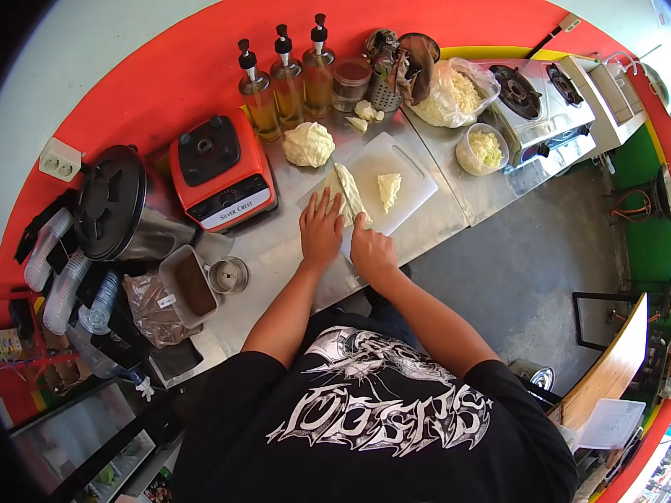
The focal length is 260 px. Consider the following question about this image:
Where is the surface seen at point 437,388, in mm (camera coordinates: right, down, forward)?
(120, 167, 262)

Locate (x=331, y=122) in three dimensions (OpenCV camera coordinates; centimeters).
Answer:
(-1.9, -37.6, 68.3)

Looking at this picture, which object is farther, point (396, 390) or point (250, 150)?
point (250, 150)

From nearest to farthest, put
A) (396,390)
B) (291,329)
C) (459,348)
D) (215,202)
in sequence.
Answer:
(396,390) < (459,348) < (291,329) < (215,202)

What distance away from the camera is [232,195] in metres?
0.47

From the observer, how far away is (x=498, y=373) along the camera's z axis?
29.7cm

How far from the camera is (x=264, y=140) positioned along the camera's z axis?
60.6 cm

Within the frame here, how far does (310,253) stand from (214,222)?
0.23 m

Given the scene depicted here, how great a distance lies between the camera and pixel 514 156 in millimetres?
585

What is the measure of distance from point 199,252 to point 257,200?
231 millimetres

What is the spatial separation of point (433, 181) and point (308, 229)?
34.3 centimetres

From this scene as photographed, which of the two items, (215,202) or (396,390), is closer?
(396,390)

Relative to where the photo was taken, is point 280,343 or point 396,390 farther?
point 280,343

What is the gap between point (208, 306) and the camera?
0.53 meters

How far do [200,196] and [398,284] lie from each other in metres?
0.41

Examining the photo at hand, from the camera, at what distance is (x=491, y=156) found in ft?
1.84

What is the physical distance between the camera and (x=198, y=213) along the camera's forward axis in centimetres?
46.9

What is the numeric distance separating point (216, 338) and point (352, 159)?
0.57 m

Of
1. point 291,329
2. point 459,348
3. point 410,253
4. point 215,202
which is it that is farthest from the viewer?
point 410,253

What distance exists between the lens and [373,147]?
0.62m

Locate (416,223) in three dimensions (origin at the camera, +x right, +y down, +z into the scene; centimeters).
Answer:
(21.7, -7.6, 67.1)

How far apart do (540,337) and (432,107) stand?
1784 millimetres

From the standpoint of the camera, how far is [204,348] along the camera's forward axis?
587mm
